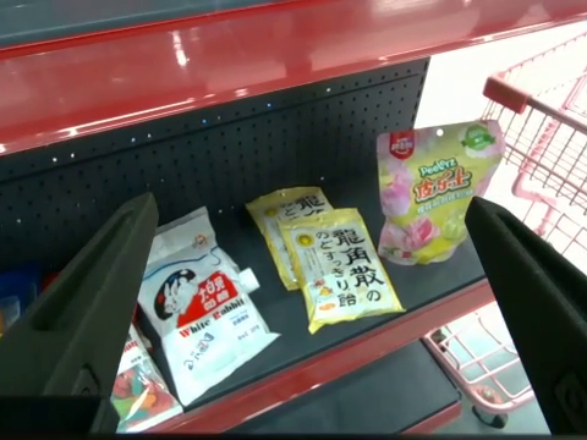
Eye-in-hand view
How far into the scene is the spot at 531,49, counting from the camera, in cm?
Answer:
73.8
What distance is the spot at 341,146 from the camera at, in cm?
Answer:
69.0
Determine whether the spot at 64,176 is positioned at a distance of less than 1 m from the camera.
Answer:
yep
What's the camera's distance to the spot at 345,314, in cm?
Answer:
51.9
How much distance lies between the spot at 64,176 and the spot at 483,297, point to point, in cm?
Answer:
60.4
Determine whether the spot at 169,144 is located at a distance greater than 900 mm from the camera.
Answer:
nope
